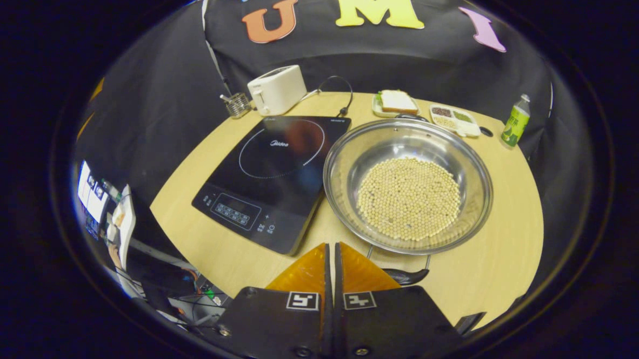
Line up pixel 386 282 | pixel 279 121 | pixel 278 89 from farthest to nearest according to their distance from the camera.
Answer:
pixel 278 89 > pixel 279 121 > pixel 386 282

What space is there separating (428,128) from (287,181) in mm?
285

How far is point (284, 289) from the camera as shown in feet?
0.256

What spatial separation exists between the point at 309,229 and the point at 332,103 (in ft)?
1.643

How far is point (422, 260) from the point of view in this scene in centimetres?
19.1

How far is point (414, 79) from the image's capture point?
517mm

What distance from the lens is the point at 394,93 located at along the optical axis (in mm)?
466

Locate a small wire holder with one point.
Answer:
[235, 105]

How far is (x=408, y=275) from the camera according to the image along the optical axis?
0.162 m

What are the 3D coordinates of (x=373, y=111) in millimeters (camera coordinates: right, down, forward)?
(164, -240, 482)

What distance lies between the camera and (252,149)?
34.3 centimetres

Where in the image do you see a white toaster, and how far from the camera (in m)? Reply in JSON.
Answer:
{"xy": [277, 88], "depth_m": 0.466}

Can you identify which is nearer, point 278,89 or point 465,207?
point 465,207

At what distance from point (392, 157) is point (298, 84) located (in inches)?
19.43

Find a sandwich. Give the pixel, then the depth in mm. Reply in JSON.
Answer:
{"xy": [395, 103], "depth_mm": 429}

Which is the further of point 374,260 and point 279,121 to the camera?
point 279,121

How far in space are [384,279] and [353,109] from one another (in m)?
0.545

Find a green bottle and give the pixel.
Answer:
[514,121]

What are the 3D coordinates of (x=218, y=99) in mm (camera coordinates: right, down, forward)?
(-531, -465, 694)

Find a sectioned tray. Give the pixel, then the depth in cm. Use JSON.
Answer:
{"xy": [453, 119], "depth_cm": 37.2}

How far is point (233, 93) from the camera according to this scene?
822 mm

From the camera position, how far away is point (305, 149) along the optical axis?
1.046 feet

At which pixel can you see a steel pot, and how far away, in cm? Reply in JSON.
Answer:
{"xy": [468, 195], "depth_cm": 20.9}
